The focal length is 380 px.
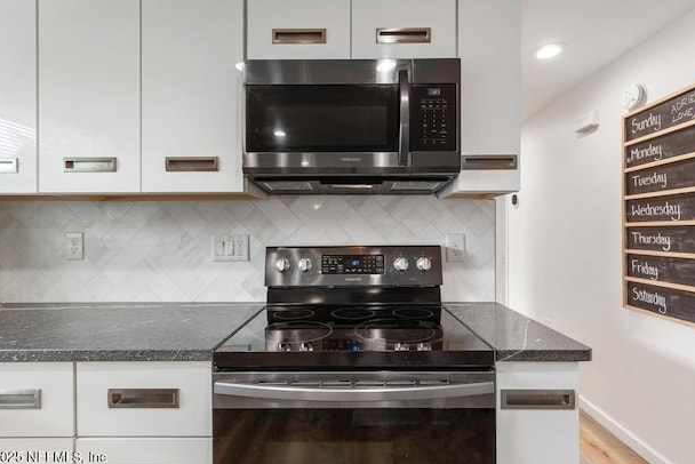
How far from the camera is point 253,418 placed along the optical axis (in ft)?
3.33

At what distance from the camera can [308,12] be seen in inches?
54.0

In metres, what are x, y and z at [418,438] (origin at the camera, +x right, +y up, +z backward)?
(0.19, -0.55, -1.01)

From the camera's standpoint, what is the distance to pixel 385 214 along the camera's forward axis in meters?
1.70

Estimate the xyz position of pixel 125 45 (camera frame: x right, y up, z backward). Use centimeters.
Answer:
(-81, 68, -138)

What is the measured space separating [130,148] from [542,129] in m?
3.38

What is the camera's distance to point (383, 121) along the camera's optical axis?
132 centimetres

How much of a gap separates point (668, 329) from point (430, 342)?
1759 mm

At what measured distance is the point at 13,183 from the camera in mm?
1383

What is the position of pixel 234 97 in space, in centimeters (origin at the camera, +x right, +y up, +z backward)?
(-41, 49, -138)

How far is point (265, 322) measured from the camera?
137 centimetres

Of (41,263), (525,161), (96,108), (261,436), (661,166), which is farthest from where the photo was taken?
(525,161)

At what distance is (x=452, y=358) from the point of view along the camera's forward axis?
1021mm

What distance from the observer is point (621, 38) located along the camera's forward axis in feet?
7.11

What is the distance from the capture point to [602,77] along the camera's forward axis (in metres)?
2.60

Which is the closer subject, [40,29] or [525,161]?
[40,29]

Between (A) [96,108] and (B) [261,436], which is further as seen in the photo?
(A) [96,108]

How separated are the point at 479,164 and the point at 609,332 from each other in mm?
1930

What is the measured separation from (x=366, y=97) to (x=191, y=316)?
1050 millimetres

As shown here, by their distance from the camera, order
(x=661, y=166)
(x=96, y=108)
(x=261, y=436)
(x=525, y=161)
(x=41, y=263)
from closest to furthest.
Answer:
(x=261, y=436) → (x=96, y=108) → (x=41, y=263) → (x=661, y=166) → (x=525, y=161)

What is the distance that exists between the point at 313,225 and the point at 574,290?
2.33m

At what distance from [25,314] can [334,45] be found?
1.57 meters

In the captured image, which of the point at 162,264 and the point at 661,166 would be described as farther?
the point at 661,166
